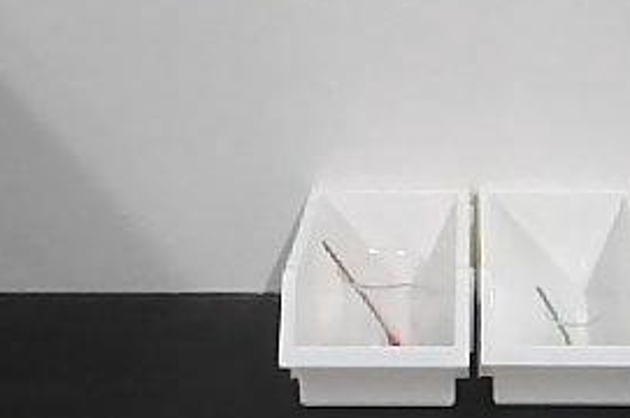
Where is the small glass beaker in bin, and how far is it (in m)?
(382, 270), 1.117 m
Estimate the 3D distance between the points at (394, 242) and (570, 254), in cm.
17.3
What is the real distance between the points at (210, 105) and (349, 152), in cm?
13.6
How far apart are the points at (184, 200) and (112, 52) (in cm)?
15.3
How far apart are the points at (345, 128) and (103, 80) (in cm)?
22.8
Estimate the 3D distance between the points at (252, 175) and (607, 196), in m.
0.343
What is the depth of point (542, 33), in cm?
104.8
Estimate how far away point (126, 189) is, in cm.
109.9
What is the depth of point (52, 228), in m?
1.129
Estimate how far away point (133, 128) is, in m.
1.077
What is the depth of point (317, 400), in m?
0.957
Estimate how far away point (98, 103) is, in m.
1.073
